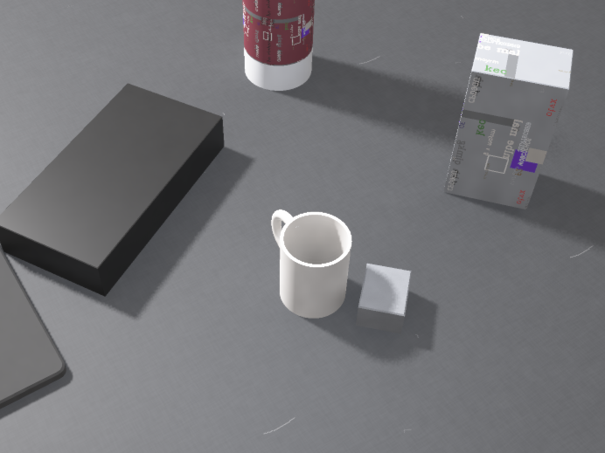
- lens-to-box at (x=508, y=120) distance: 851 mm
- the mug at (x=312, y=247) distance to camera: 851 mm
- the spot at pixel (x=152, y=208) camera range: 871 mm
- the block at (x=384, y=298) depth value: 811 mm
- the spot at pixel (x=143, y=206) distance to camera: 861 mm
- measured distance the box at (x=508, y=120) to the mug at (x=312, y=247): 240 mm
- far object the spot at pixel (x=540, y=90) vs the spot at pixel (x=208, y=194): The spot at pixel (x=208, y=194)
